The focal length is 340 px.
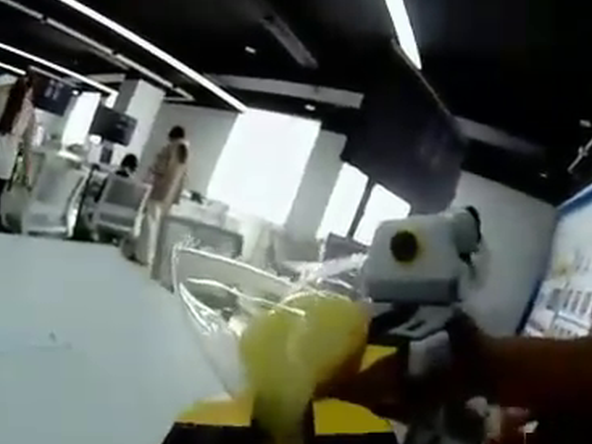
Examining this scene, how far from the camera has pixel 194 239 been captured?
1401 millimetres

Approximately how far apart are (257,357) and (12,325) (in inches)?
23.80

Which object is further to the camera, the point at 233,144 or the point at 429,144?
the point at 233,144

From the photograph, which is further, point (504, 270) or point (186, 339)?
point (504, 270)

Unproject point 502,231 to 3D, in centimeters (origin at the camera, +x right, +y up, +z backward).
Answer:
(190.8, -8.3, -274.0)

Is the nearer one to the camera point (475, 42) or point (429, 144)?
point (429, 144)

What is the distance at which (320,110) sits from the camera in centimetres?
407.0

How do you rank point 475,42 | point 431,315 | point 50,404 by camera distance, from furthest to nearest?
point 475,42 > point 50,404 > point 431,315

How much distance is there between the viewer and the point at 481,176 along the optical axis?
114.29 inches

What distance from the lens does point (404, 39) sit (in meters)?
1.715

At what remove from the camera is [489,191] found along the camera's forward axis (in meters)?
2.861

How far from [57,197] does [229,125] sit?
292.3 cm

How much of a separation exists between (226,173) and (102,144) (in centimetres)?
179.6

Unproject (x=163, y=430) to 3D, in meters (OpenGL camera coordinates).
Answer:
(-0.190, -0.302, -0.401)

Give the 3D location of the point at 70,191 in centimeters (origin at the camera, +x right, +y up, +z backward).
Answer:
(-157.9, 22.1, -201.0)

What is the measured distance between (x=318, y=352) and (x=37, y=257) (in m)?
0.939

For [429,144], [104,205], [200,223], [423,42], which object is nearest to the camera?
[429,144]

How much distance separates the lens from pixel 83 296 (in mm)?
674

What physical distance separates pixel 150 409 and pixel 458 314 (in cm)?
45.5

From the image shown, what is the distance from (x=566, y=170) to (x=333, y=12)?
7.975ft

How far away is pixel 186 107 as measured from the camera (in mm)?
4855

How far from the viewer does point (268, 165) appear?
420.4cm

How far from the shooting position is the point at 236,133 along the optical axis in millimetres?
4467
